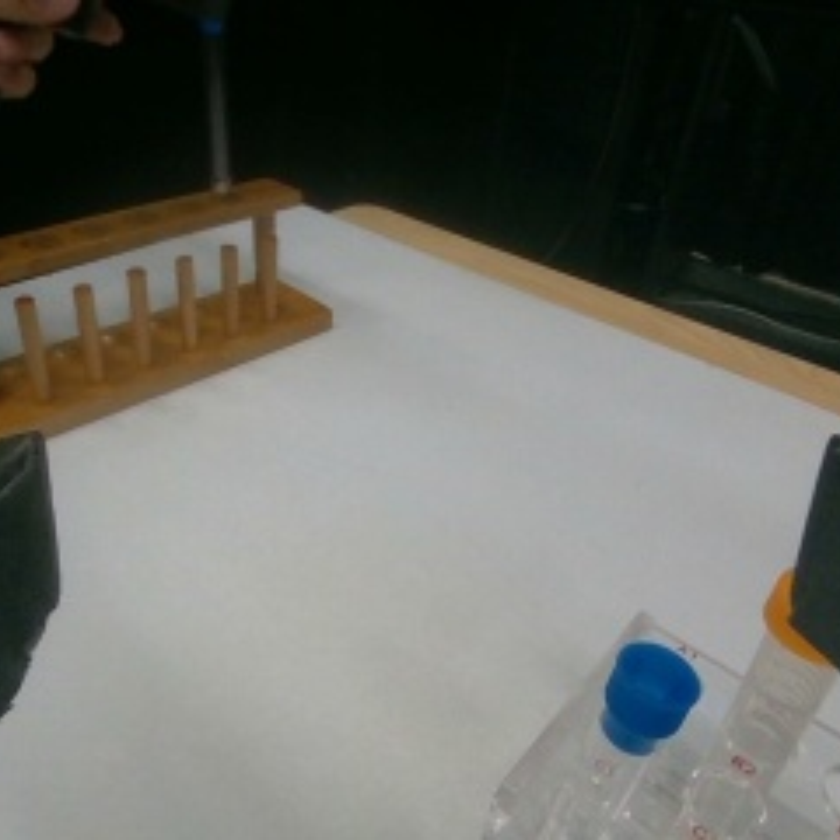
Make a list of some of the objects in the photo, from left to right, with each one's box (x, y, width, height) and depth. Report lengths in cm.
1. tube with blue cap: [539, 640, 161, 200]; 14.8 cm
2. tube with orange cap: [672, 570, 164, 270]; 17.1 cm

